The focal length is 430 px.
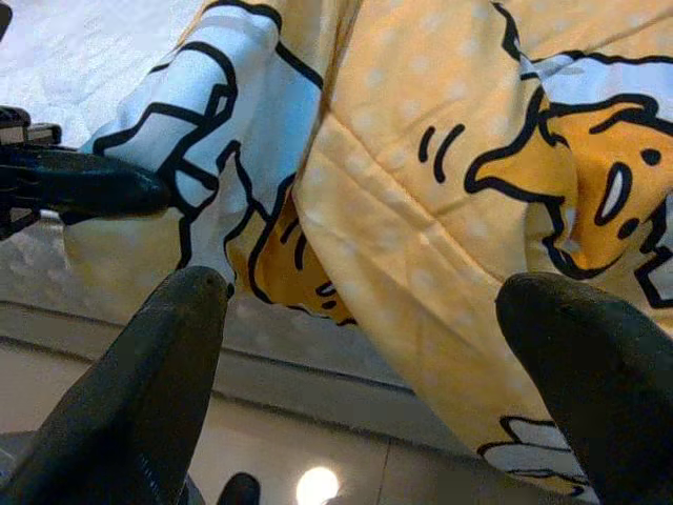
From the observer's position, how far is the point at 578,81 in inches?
9.49

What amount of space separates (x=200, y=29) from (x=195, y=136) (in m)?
0.06

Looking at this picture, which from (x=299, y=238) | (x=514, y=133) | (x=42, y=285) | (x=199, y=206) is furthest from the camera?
(x=42, y=285)

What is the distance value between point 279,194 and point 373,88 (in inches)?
3.35

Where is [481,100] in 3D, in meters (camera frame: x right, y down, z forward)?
(0.072, -0.075, 0.213)

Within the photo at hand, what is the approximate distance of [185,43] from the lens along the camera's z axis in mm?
224

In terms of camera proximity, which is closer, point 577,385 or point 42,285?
point 577,385

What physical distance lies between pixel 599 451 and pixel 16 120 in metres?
0.29

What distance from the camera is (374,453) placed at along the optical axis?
27.06 inches

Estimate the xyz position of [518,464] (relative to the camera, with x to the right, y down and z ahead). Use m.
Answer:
(0.121, 0.142, 0.284)

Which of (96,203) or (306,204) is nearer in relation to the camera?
(96,203)

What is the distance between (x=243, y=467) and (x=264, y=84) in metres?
0.67

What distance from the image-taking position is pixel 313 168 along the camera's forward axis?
0.870 ft

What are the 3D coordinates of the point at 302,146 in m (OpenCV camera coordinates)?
(-0.021, -0.063, 0.260)

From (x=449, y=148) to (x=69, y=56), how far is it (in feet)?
1.36

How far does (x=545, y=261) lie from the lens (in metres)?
0.20

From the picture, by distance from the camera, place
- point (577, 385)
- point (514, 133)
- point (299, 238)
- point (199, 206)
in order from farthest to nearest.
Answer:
1. point (299, 238)
2. point (199, 206)
3. point (514, 133)
4. point (577, 385)

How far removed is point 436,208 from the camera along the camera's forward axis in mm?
223

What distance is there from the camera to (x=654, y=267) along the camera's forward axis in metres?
0.22

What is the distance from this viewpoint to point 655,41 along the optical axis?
24.4cm

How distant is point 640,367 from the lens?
62mm

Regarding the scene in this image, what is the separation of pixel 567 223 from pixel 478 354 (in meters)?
0.08
